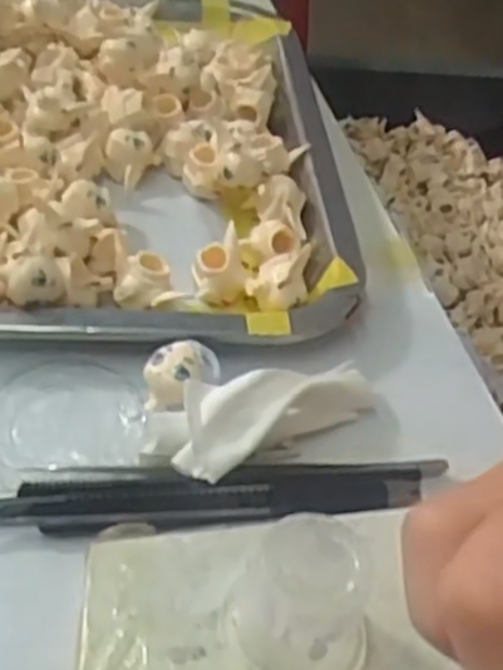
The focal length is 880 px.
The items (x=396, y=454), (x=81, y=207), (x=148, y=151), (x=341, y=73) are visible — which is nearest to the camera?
(x=396, y=454)

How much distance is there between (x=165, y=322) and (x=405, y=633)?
12.5 cm

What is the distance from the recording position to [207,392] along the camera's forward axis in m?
0.277

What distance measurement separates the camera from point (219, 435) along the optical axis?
27.1 centimetres

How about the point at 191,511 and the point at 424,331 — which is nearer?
the point at 191,511

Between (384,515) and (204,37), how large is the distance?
0.275 meters

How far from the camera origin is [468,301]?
0.629 meters

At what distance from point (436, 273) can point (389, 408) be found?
35.2 centimetres

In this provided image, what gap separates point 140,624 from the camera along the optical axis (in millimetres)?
237

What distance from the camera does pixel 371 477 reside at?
0.915 feet

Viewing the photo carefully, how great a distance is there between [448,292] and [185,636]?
44.3 cm

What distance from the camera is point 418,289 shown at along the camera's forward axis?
1.189 ft

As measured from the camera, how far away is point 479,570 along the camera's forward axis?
14.6 cm

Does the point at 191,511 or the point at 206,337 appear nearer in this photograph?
the point at 191,511

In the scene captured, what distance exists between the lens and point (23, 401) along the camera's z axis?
293 millimetres

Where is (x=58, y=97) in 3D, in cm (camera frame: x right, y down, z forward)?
(-8.1, -10.0, 36.1)

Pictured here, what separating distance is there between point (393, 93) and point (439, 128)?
0.060 m

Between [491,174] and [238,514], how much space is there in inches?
22.75

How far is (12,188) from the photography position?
329mm

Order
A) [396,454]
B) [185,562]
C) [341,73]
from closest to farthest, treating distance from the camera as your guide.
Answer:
1. [185,562]
2. [396,454]
3. [341,73]

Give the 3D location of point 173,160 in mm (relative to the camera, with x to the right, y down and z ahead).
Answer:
(-34, -76, 378)

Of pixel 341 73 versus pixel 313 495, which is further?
pixel 341 73

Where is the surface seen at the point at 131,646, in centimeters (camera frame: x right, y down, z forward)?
(-3.1, 8.1, 23.2)
